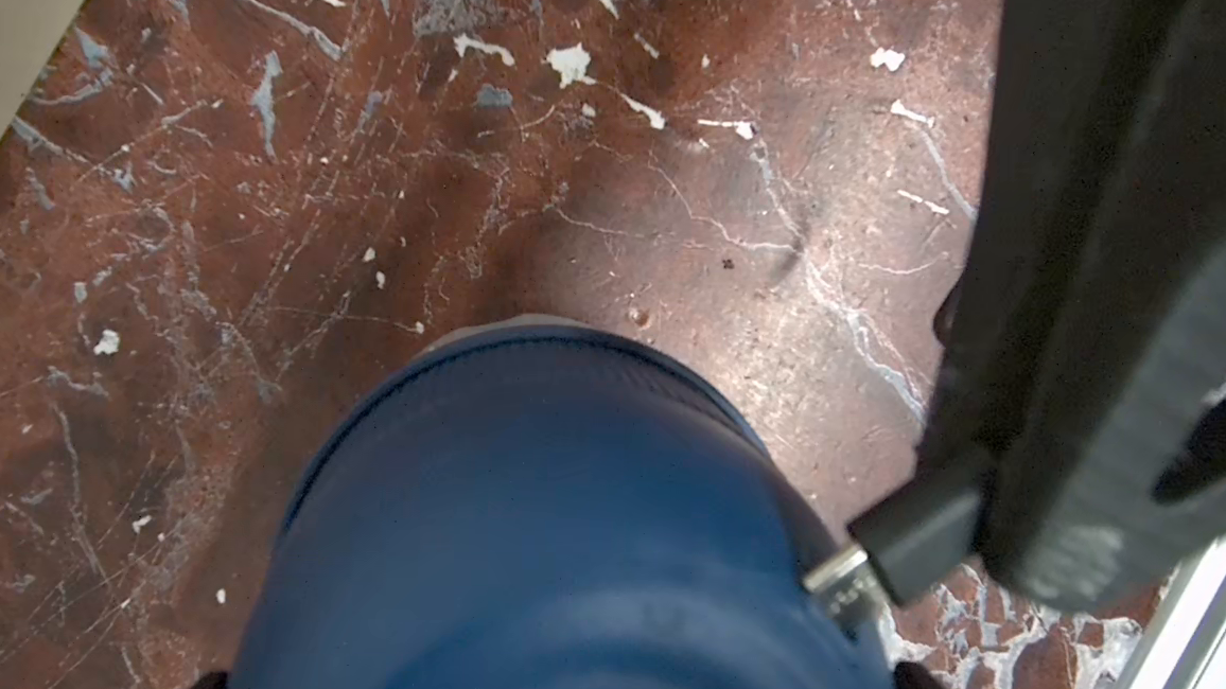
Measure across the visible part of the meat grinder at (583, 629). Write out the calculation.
Physical size ≈ 7.1 cm
Endpoints: (246, 629), (876, 629)
Size in pixels = 876 − 246 = 630 px
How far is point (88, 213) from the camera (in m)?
0.166
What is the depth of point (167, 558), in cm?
17.7
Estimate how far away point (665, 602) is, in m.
0.071
